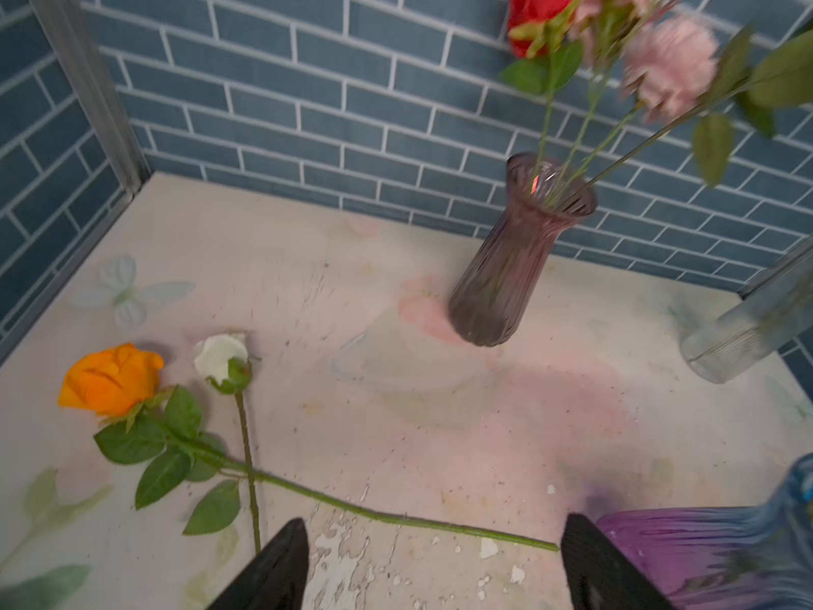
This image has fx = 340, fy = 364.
Is `depth(the pink rose at (669, 64)) - depth(the vase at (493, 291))` positive or negative? Return JSON.
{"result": "negative"}

Does reaching the vase with the camera take a longer move than reaching the pink rose at (669, 64)? Return JSON.
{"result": "yes"}

If a person described the vase as being to the left of the pink rose at (669, 64) here, did they get it right? Return JSON.
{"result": "yes"}

Scanning the gripper right-to-left across the camera view, does it line up with the vase after or before crossing where it is now? Return JSON.
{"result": "before"}

If I rotate the picture 90 degrees clockwise, is the gripper below or above the pink rose at (669, 64)? Return JSON.
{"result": "above"}

